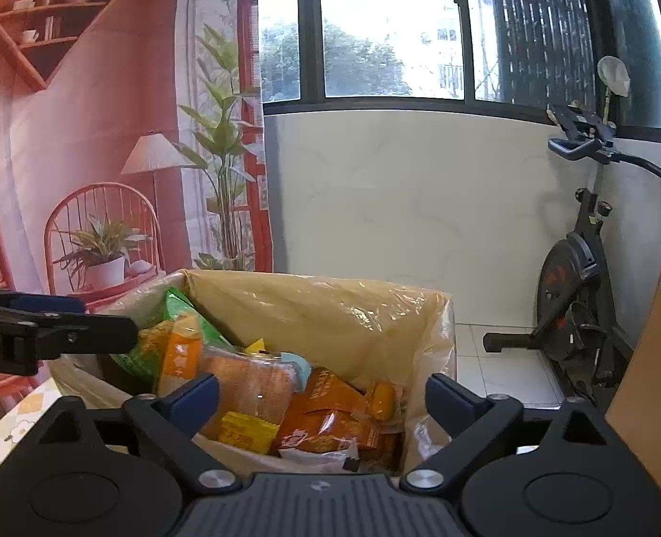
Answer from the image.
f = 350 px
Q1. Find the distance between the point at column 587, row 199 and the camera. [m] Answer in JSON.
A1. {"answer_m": 0.96}

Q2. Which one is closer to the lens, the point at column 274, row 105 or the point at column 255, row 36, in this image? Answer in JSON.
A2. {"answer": "point at column 255, row 36"}

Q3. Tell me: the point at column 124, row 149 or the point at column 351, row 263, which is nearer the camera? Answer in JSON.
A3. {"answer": "point at column 124, row 149"}

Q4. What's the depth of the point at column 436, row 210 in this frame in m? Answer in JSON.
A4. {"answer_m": 1.48}

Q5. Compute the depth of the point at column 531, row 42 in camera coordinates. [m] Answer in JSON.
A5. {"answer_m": 1.24}

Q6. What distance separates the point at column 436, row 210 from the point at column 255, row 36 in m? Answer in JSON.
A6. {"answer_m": 1.07}

